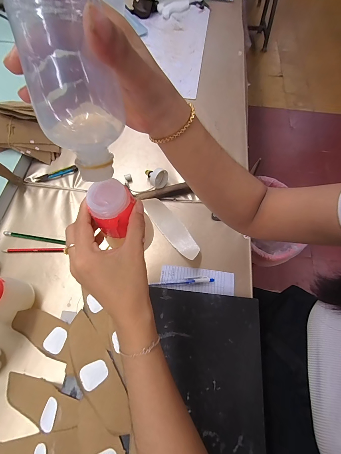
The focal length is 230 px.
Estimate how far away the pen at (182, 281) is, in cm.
43.6
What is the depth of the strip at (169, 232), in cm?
48.1
